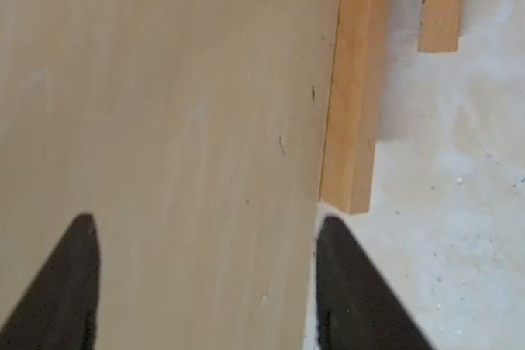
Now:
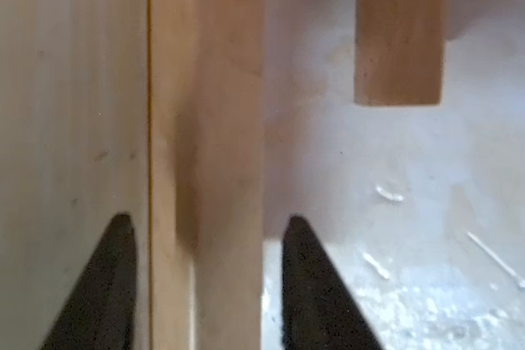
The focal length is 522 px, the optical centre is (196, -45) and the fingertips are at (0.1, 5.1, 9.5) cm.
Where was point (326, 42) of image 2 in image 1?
[400, 38]
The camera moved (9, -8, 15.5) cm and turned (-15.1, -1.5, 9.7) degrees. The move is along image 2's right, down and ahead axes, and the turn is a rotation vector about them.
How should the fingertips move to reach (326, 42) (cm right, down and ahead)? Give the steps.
In image 1: (400, 38)
Lens distortion: small
Without the rotation = (400, 38) rotated by (15.1, 1.5, -9.7) degrees = (416, -137)
Disparity in y = -137 - 42 = -179 px
Pixels from centre = -137 - (-45) = -92 px
Depth = (focal length * move down - pixels from centre * move ahead) / disparity = (522 * (-8) - (-92) * 15.5) / (-179) = (-4176 - (-1426)) / (-179) = -2750 / (-179) = 15.4 cm
Right of the camera: about 3.8 cm
Down from the camera: about 2.4 cm
Offset = (right, down, depth) - fingertips = (3.8, 2.4, 15.4) - (0.1, 5.1, 9.5) = (3.7, -2.7, 5.9) cm
Between the fingers? no
